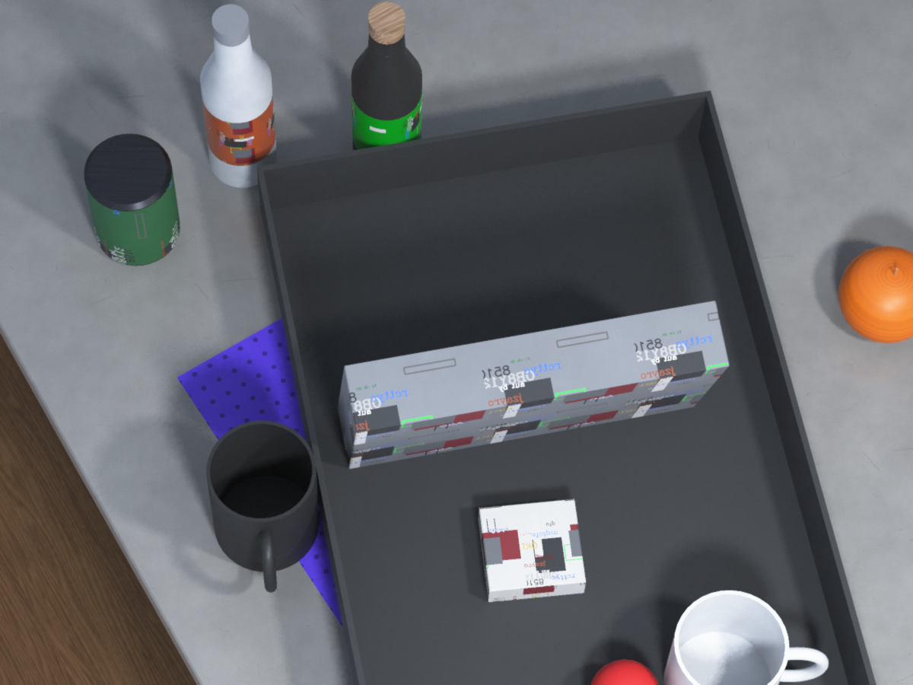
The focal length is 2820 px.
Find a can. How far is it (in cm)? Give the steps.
Location: (132, 199)
Edge pixels: (90, 208), (175, 191)
Apparent size = sqrt((175 - 90)^2 + (208 - 191)^2) = 87 px
Physical size ≈ 7.3 cm
Depth = focal length * physical size / apparent size = 2820 * 7.3 / 87 = 236.6 cm
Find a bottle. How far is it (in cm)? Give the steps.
Location: (386, 84)
Edge pixels: (351, 76), (421, 76)
Apparent size = 421 - 351 = 70 px
Physical size ≈ 5.9 cm
Depth = focal length * physical size / apparent size = 2820 * 5.9 / 70 = 237.7 cm
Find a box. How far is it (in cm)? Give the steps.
Location: (529, 384)
Edge pixels: (339, 418), (725, 349)
Apparent size = sqrt((725 - 339)^2 + (418 - 349)^2) = 392 px
Physical size ≈ 32.2 cm
Depth = focal length * physical size / apparent size = 2820 * 32.2 / 392 = 231.6 cm
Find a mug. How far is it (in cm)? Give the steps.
Location: (263, 489)
Edge pixels: (253, 422), (276, 571)
Apparent size = sqrt((276 - 253)^2 + (571 - 422)^2) = 151 px
Physical size ≈ 12.8 cm
Depth = focal length * physical size / apparent size = 2820 * 12.8 / 151 = 239.0 cm
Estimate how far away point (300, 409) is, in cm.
239.3
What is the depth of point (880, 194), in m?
2.499
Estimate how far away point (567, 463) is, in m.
2.379
